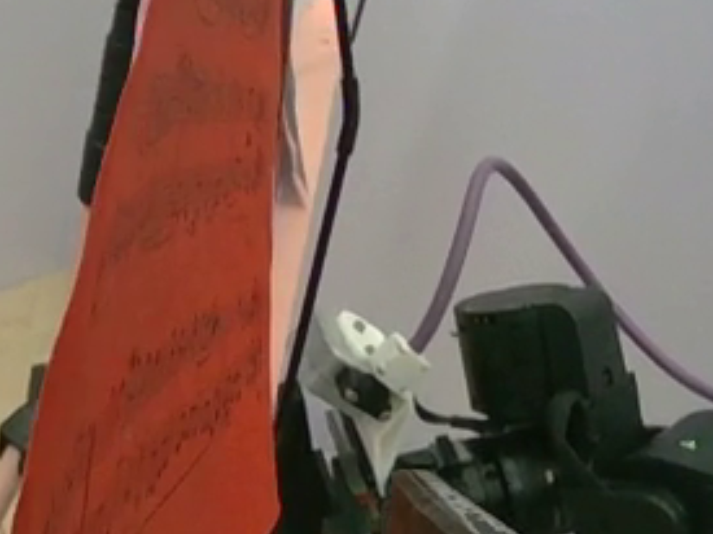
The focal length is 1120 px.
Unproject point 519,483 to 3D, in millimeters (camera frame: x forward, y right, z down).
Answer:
(524, 72, 99)

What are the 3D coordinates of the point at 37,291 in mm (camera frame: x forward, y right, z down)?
(1058, -312, 24)

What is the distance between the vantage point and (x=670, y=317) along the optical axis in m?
0.817

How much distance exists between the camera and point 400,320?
957mm

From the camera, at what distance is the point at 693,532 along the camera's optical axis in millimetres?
489

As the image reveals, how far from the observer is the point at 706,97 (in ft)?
2.519

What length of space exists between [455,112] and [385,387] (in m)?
0.436

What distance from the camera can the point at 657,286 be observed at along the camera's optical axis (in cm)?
81.9

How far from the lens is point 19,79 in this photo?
941 mm

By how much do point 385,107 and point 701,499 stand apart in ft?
1.645

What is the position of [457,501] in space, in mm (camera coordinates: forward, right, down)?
(127, 11, 26)

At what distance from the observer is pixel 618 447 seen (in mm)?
528

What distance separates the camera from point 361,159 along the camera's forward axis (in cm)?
94.5

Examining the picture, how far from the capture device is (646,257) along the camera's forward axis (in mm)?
817
